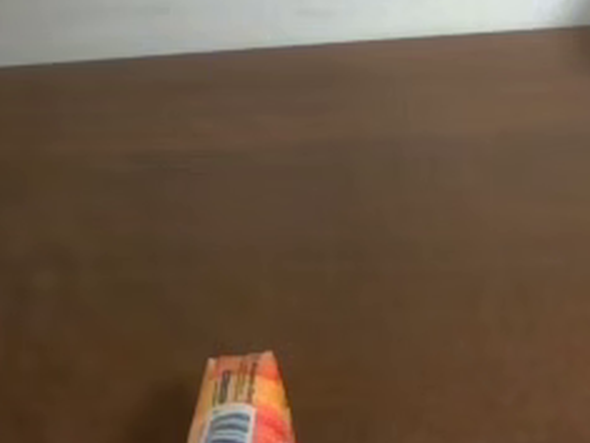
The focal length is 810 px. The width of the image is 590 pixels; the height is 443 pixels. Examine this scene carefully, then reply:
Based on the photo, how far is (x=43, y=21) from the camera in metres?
0.626

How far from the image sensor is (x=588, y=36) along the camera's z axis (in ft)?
1.882

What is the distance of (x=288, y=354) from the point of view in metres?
0.346

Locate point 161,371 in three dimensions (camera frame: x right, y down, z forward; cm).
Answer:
(-5.6, 6.2, 34.6)

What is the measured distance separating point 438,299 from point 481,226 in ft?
0.191

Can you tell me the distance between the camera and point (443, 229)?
1.329 feet

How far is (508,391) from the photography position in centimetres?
31.7

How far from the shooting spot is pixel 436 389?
322mm

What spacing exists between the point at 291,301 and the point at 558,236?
13.2cm

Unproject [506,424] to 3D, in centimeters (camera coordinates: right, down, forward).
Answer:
(7.7, 7.4, 30.4)

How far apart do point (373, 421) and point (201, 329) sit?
0.093m

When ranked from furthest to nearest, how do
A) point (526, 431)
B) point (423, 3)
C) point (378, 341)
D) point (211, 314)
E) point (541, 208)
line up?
point (423, 3) > point (541, 208) > point (211, 314) > point (378, 341) > point (526, 431)

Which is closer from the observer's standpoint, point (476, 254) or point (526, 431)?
point (526, 431)

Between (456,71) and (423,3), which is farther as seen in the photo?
(423,3)

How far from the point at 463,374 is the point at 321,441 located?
6.4cm

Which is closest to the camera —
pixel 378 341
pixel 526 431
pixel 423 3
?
pixel 526 431

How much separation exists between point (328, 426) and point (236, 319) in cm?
7.5

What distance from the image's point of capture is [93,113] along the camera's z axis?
55.5 centimetres

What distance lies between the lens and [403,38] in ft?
1.964

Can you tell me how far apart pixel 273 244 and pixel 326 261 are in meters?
0.031

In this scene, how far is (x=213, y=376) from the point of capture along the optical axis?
26.9cm

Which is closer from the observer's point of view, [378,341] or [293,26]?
[378,341]

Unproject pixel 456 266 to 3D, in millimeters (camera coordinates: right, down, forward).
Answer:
(75, 20, 381)
